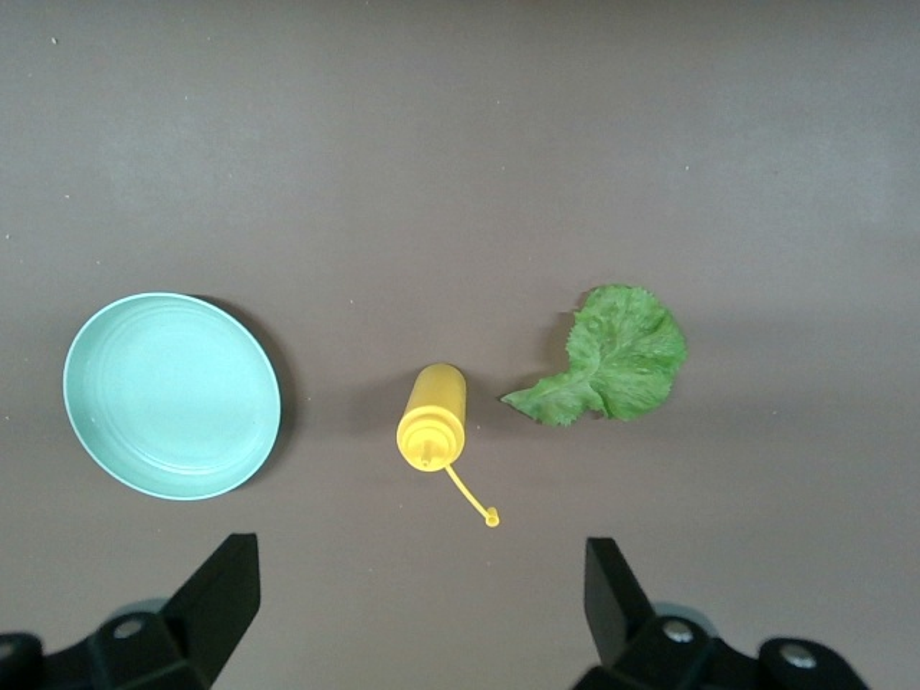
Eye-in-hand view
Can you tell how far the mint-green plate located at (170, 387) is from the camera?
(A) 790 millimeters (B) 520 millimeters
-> B
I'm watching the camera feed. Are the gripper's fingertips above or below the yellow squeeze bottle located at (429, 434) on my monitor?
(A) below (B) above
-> A
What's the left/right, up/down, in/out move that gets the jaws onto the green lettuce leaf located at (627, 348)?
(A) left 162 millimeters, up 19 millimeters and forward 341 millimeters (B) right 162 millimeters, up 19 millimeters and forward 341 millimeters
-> B
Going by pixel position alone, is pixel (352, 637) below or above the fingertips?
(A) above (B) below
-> B
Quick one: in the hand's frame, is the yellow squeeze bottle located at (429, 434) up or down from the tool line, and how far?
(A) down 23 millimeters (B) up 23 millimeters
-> A
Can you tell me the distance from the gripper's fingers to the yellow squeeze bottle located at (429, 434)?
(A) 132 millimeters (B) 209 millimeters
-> B
